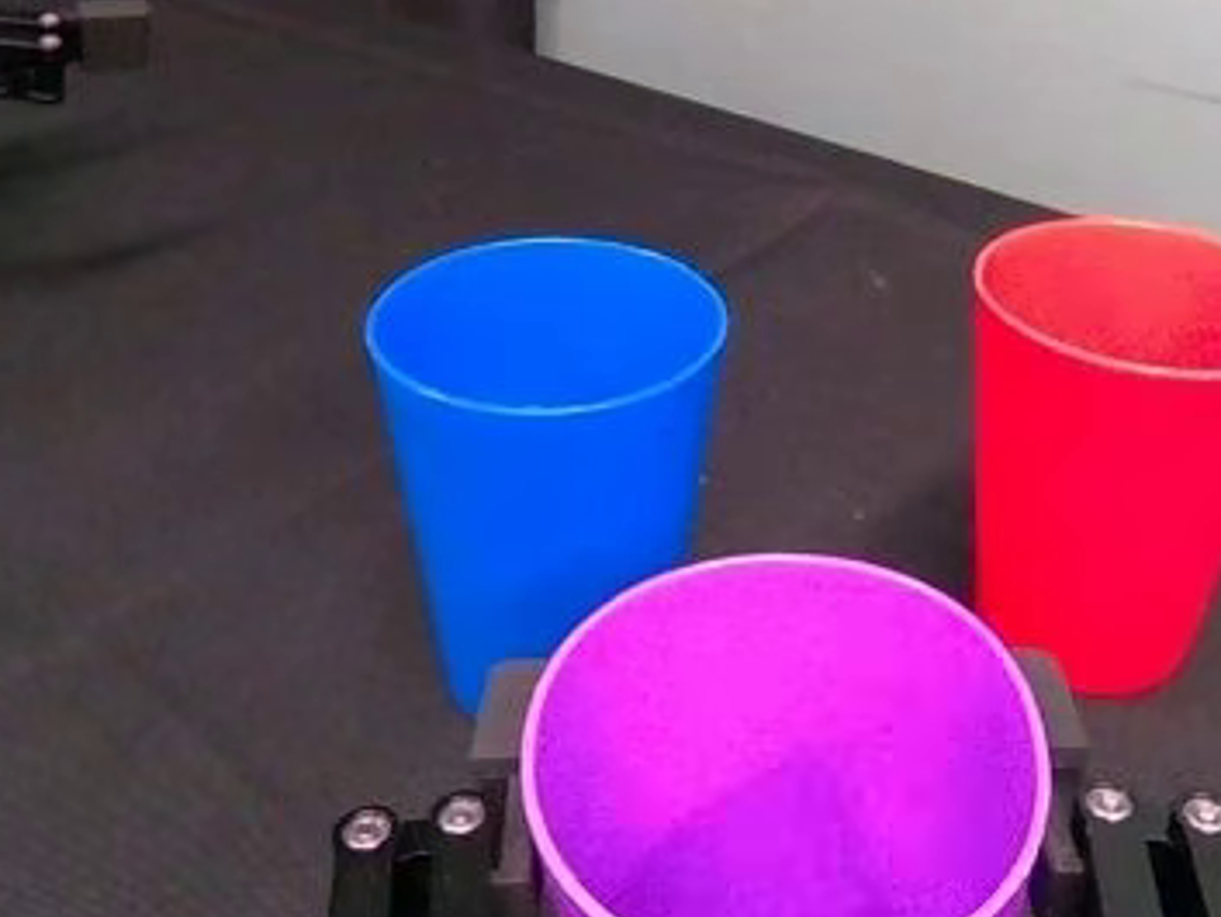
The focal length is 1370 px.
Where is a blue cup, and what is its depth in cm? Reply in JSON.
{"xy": [544, 365], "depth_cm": 27.6}
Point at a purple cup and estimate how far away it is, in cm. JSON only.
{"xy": [783, 756], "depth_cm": 18.6}
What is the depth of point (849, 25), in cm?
85.4
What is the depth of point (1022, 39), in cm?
78.4
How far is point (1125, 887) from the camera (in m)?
0.148
